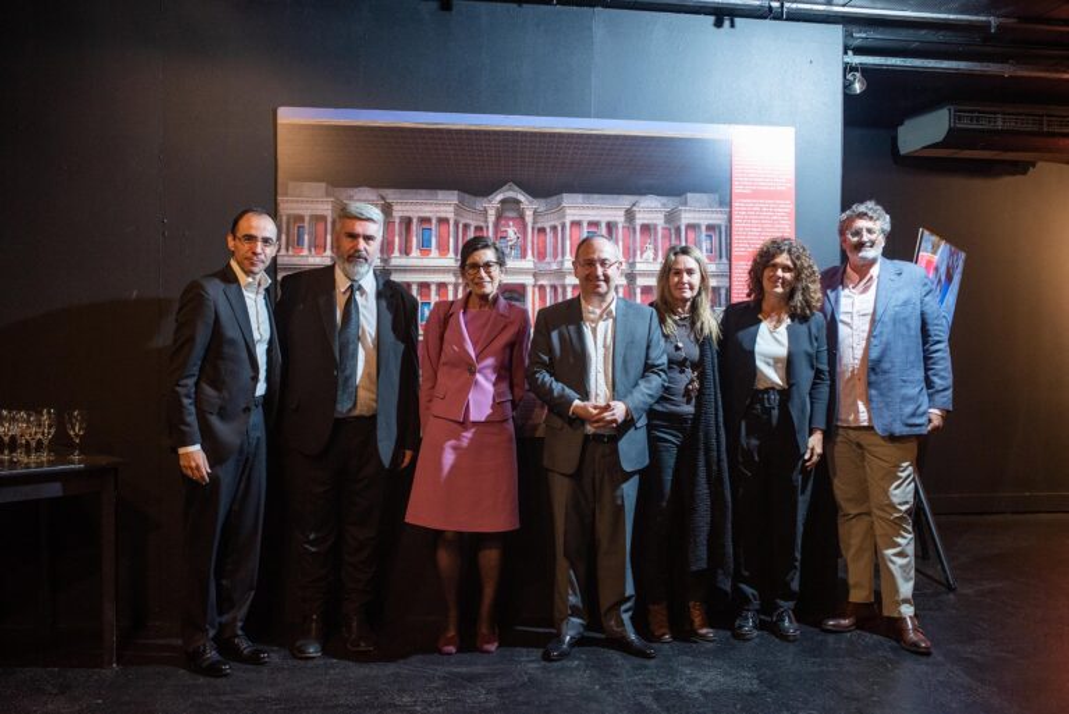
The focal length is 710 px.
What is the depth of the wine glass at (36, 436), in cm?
325.6
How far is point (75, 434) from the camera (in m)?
3.328
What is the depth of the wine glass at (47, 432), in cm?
330.3
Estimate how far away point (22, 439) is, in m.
3.229
